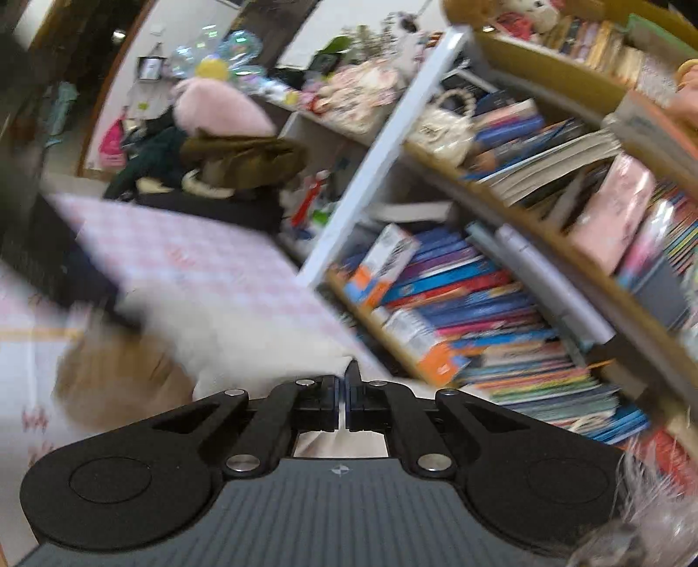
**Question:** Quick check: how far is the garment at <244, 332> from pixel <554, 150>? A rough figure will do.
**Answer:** 43 centimeters

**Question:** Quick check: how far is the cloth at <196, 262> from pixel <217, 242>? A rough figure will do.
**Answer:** 11 centimeters

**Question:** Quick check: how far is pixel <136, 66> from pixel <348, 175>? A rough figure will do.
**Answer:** 211 centimeters

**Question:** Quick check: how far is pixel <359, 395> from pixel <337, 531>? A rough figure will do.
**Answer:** 6 centimeters

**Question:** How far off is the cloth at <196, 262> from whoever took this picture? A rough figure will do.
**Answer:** 48 centimeters

